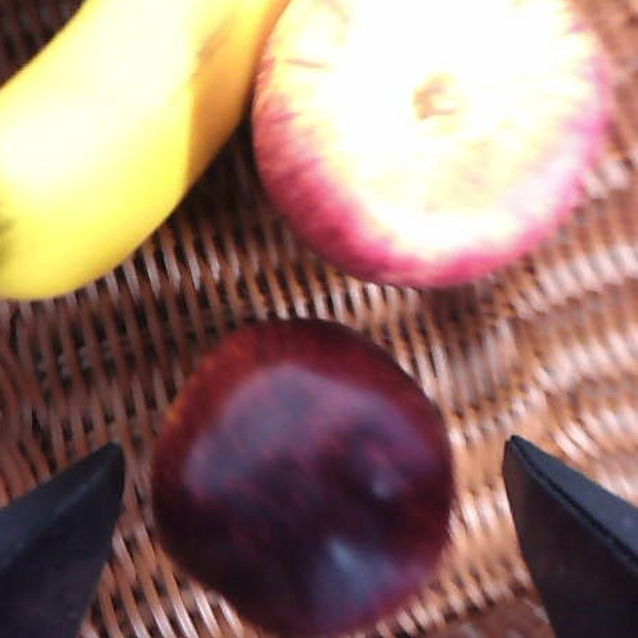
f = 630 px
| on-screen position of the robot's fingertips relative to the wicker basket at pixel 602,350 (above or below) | Below. |
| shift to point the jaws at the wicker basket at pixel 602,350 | 7.1 centimeters right / 0.5 centimeters up. |
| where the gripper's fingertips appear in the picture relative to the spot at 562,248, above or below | Below. |
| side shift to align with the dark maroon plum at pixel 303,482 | 0.3 centimeters left. |
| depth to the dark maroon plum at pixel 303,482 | 10.7 centimeters. |
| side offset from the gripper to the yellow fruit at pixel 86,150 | 4.0 centimeters left. |
